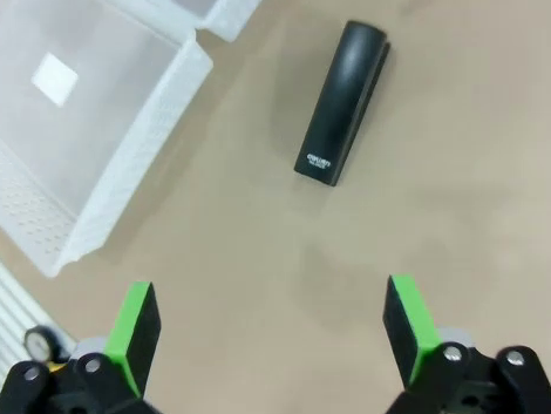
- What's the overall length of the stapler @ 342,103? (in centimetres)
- roughly 11.0 centimetres
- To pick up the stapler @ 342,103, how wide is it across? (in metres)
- roughly 0.032 metres
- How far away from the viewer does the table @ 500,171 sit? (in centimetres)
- roughly 29.2 centimetres
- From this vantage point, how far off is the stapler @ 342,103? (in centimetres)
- roughly 27.2 centimetres
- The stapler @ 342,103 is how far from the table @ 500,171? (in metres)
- roughly 0.138 metres
